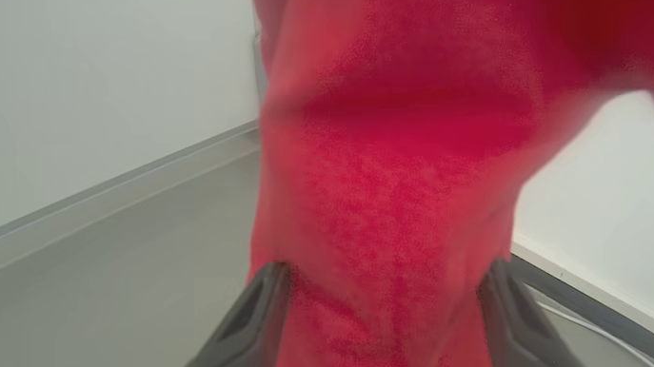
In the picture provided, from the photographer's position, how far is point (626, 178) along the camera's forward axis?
56.0cm

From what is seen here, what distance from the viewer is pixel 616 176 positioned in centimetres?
56.9

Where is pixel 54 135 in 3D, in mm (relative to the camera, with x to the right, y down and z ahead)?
(-400, -68, 741)

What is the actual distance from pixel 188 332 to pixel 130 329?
0.083m

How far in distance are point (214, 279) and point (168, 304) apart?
0.255 ft

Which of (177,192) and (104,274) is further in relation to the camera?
(177,192)

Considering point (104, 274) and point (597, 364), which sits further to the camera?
point (104, 274)

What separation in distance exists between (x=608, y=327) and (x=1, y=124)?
0.911 meters

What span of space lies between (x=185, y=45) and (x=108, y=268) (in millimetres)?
386

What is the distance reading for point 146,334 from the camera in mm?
674

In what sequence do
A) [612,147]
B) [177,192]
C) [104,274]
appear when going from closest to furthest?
[612,147] < [104,274] < [177,192]

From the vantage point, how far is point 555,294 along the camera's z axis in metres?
0.698

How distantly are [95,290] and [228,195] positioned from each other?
0.293 m

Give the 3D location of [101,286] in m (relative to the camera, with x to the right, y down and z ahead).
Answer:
(-0.349, 0.162, 0.751)

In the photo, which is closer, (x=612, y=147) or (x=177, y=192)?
(x=612, y=147)

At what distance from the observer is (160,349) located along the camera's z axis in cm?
65.3

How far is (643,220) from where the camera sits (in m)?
0.562

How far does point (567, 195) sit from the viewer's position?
63.1cm

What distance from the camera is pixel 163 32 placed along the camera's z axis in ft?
2.595

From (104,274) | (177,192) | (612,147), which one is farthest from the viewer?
(177,192)

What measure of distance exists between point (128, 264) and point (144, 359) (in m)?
0.197

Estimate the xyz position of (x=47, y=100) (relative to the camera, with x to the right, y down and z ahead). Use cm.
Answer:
(-39.2, -11.5, 71.2)

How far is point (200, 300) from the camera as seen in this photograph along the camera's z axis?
0.723m
